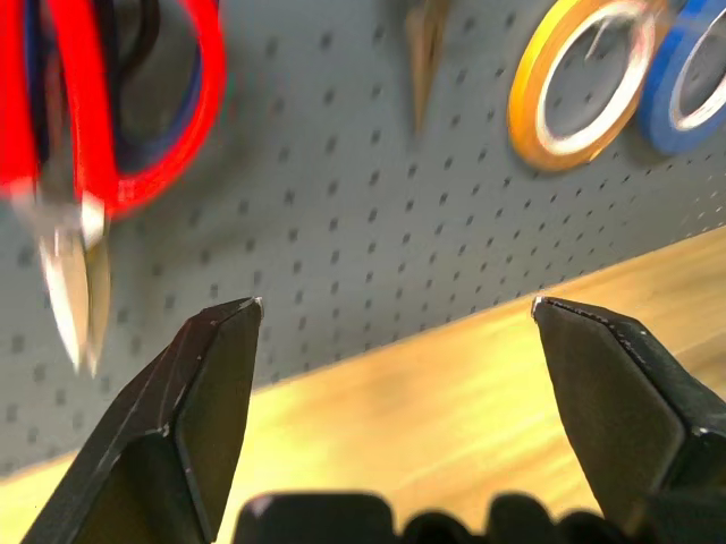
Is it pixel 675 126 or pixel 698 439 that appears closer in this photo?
pixel 698 439

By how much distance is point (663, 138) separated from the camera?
29.9 centimetres

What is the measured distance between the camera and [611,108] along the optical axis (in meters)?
0.267

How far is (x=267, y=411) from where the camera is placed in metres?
0.302

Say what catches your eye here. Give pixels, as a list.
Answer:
- scissors [91,102]

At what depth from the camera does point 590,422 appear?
0.084 m

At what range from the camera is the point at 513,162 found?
0.265m

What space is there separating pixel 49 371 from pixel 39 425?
1.97 inches

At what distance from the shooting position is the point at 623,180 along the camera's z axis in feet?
1.055

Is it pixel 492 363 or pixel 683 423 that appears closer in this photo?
pixel 683 423

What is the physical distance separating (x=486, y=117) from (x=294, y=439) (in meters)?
0.225

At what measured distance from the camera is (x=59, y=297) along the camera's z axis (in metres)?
0.174

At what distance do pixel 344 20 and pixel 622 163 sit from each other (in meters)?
0.229

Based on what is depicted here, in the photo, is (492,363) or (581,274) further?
(581,274)

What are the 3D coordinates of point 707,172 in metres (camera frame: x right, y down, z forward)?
(0.280, -0.083, 0.362)

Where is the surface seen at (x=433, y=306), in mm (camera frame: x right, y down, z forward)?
(51, 24, 332)

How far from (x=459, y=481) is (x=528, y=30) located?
0.252m

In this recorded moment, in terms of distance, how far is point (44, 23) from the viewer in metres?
0.115
